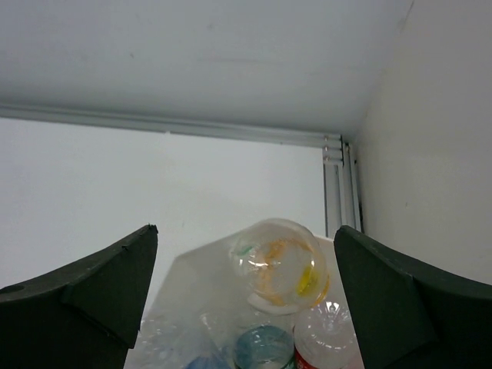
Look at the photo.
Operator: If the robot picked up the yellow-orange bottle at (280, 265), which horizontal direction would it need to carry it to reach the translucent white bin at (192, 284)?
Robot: left
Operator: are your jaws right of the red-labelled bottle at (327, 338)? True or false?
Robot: False
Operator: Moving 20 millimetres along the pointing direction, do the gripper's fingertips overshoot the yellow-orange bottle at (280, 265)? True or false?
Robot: False
